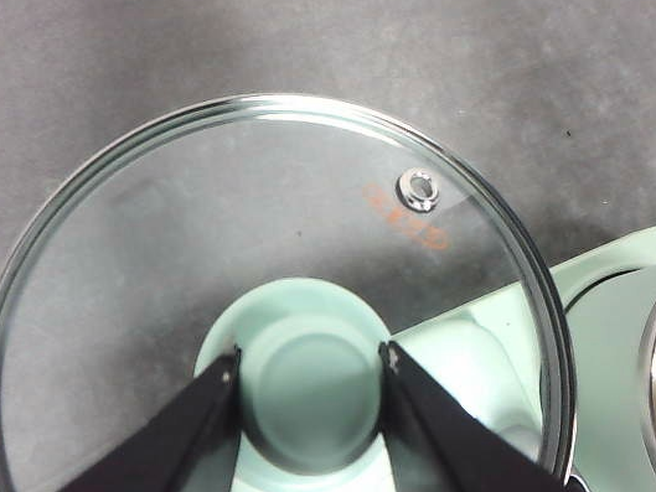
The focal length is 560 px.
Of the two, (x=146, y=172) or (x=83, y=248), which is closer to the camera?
(x=146, y=172)

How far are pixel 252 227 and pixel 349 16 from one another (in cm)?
18.3

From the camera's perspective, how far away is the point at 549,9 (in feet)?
1.501

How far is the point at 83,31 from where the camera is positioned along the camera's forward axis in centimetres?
39.2

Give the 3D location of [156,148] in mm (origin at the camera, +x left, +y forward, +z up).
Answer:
(47, 152, 27)

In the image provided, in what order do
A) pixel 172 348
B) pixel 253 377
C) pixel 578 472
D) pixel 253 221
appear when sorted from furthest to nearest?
pixel 253 221 → pixel 172 348 → pixel 578 472 → pixel 253 377

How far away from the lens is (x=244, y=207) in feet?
1.258

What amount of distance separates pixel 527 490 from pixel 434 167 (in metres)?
0.114

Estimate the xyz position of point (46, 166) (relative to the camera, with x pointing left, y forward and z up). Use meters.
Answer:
(0.187, 0.369, 0.053)

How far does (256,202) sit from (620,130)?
0.947 ft

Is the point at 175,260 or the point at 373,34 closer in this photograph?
the point at 175,260

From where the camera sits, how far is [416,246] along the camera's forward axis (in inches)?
15.61

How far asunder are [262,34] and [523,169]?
8.64 inches

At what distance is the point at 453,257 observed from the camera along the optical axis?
39.7 centimetres

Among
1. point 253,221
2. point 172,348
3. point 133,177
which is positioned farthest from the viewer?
point 253,221

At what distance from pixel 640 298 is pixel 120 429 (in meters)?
0.300

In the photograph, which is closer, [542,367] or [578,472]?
[542,367]

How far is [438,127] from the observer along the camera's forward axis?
42.1 cm

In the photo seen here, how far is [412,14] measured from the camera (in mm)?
438

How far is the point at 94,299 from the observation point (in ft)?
1.170

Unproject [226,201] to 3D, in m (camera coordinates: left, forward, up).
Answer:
(0.070, 0.382, 0.031)

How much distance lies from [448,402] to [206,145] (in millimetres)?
324

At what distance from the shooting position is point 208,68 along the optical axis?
1.316 feet
